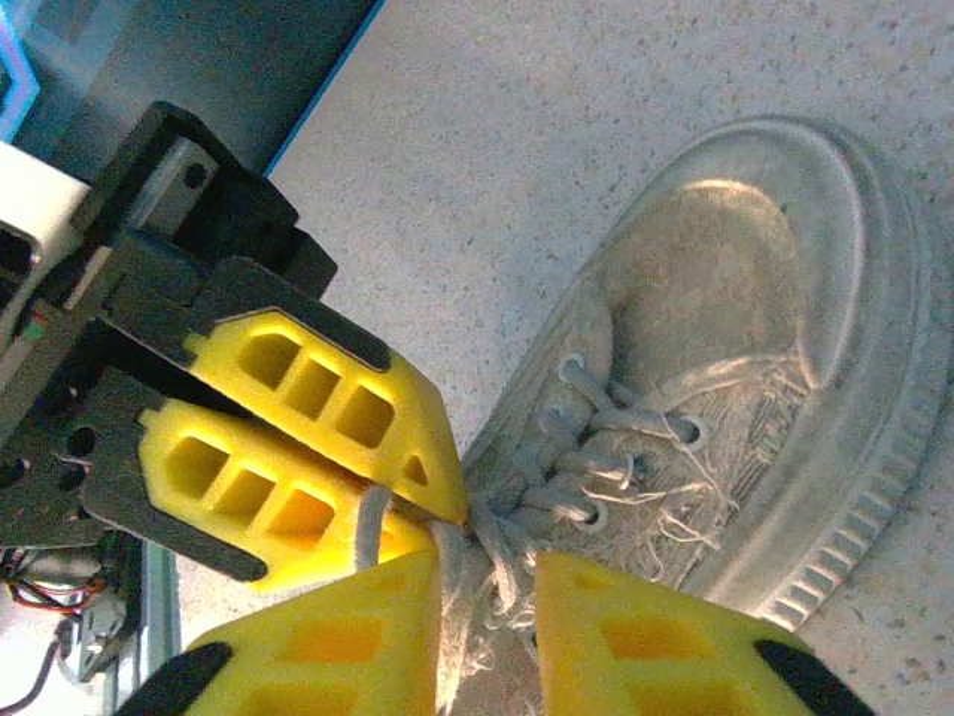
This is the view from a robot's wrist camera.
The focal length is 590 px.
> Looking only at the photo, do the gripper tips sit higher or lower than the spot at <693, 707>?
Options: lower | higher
higher
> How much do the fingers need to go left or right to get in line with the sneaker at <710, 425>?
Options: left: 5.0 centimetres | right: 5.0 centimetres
right: 5.0 centimetres
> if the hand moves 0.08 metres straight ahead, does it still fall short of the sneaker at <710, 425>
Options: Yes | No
No
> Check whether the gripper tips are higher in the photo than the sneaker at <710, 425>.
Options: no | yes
no
